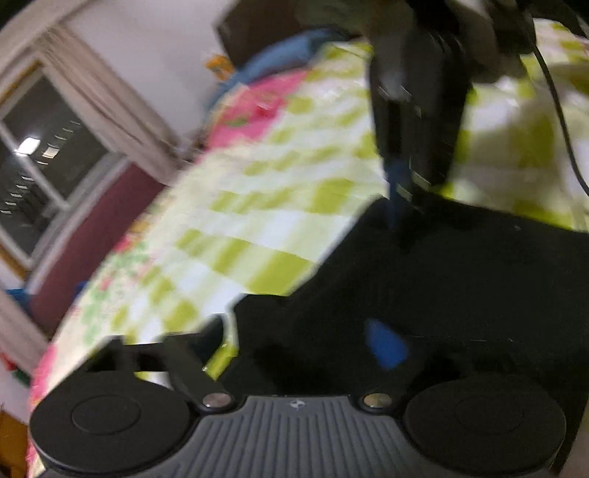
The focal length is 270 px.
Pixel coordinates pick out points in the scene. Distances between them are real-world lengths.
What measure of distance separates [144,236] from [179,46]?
78.73 inches

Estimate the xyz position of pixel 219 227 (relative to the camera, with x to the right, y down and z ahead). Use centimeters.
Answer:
(-13.3, -4.8, 46.2)

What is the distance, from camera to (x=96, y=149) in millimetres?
1761

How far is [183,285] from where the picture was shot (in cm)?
38.2

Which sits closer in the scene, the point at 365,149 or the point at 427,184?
the point at 427,184

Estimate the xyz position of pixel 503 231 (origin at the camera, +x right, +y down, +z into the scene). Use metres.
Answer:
(0.131, -0.015, 0.141)

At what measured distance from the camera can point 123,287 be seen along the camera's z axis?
57.0cm

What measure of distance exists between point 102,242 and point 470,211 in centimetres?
222.1

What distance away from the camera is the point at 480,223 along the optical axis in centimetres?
15.3

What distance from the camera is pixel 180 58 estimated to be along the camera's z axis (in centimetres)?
175.7

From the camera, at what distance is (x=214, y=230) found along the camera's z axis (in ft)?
1.528

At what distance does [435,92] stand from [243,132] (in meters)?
0.782

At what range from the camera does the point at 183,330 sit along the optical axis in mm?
303

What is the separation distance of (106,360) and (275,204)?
34.1 centimetres

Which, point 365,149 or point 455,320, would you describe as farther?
point 365,149

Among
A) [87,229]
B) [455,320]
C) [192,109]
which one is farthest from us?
[192,109]

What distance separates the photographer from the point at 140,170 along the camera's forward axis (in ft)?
5.850

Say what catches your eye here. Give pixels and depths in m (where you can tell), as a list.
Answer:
- pale curtain [103, 99]: 1.470 m
- bed [258, 206]: 0.426 m
- window [33, 162]
- blue pillow [287, 55]: 0.672 m
- black pants [460, 279]: 0.144 m
